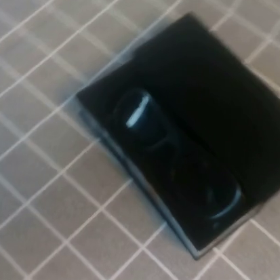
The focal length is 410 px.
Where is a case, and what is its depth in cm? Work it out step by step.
Position in the image: (245, 112)
Opposite edges: (133, 179), (258, 79)
Size in pixels = sqrt((258 - 133)^2 + (179 - 79)^2) = 160 px
Real size: about 13.3 cm
Distance = focal length * real size / size in pixels = 410 * 13.3 / 160 = 34.1 cm
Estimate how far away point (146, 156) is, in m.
0.322
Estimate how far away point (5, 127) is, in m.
0.368
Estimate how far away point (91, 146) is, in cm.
36.2
